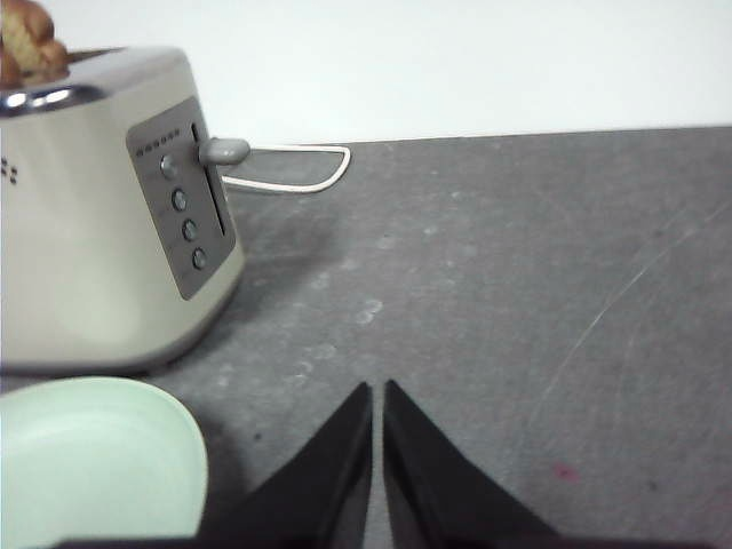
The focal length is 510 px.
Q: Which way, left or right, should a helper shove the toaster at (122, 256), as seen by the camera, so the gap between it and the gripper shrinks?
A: Right
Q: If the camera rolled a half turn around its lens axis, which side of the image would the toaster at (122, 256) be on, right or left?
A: Right
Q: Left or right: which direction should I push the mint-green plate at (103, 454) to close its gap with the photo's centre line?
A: Right
